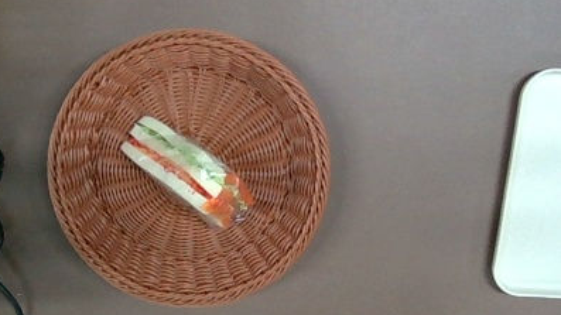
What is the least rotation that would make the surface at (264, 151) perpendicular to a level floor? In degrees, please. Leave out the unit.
81

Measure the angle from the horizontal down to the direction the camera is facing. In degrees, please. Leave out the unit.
79

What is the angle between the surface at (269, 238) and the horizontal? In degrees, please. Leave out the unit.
32

